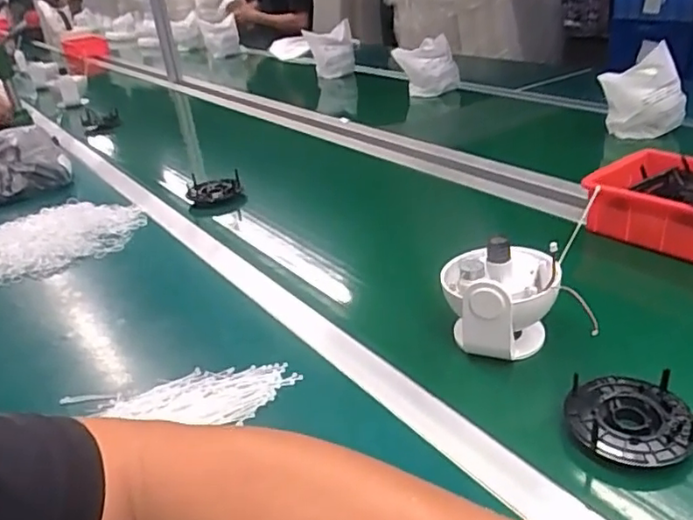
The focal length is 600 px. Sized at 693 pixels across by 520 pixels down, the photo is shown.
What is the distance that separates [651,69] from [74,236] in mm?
1089

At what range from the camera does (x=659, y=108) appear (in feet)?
3.754

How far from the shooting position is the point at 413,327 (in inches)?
46.33

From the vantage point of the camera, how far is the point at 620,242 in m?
0.796

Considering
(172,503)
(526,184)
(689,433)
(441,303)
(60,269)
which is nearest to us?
(172,503)

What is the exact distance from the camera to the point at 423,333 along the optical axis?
1132 mm

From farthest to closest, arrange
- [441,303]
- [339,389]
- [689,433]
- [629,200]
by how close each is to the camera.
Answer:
[441,303], [629,200], [339,389], [689,433]

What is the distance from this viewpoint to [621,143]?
1207mm

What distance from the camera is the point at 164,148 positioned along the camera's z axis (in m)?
2.173

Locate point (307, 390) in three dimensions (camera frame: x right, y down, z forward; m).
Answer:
(-0.038, 0.128, 0.595)

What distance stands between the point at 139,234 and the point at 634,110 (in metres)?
0.945

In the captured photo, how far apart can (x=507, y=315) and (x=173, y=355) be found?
1.202 feet

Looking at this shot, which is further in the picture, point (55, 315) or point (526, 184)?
point (526, 184)

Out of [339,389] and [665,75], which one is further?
[665,75]

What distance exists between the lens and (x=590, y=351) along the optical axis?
2.779ft

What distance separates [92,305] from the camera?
78.5cm

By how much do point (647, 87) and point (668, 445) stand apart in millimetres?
884

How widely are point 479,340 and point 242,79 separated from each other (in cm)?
245.8

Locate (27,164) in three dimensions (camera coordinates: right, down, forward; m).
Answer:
(-0.608, -0.183, 1.179)

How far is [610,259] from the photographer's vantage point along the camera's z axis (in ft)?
2.691

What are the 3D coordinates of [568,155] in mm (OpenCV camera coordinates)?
(654, -308, 1737)

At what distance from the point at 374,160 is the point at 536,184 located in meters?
0.410

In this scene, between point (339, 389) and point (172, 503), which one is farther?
point (339, 389)
